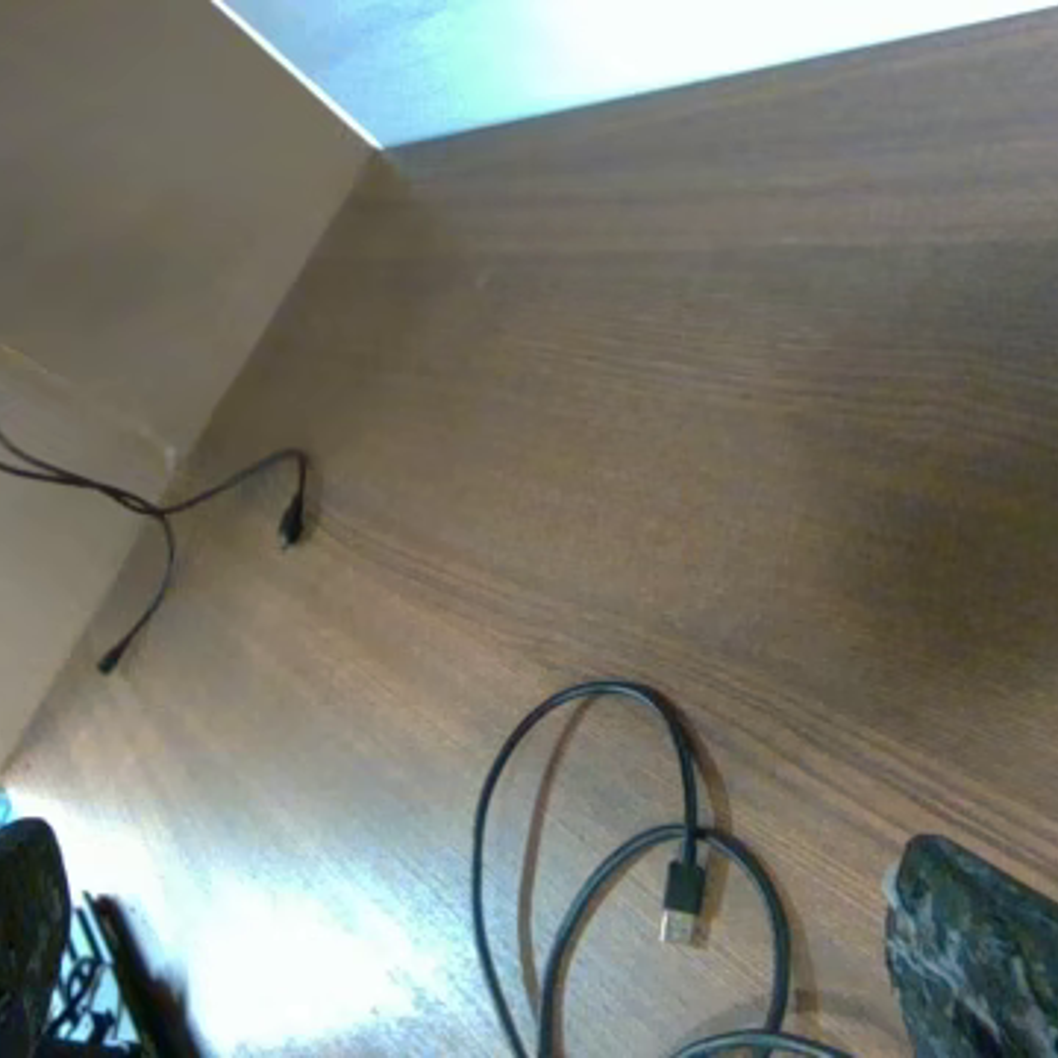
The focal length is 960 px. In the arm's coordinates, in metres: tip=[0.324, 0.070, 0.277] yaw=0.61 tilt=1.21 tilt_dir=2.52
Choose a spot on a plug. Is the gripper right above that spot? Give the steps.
Plug: pixel (686, 877)
Going straight down, the gripper lands: right of the image
Offset right in the image ~ -0.139 m
Offset up in the image ~ 0.097 m
Image right, in the arm's axes = (cos(yaw), sin(yaw)) = (cos(0.61), sin(0.61)) = (0.820, 0.573)
Image up, in the arm's axes = (-sin(yaw), cos(yaw)) = (-0.573, 0.820)
Move = offset right * image right + offset up * image up = -0.139 * (0.820, 0.573) + 0.097 * (-0.573, 0.820) = (-0.170, 0.000) m
Target = tip + move = (0.324, 0.070) + (-0.170, 0.000) = (0.154, 0.070) m
Distance to move = sqrt((-0.170)**2 + 0.000**2) = 0.170 m
Lined up (within 0.02 m)? 0.170 >= 0.02, so no
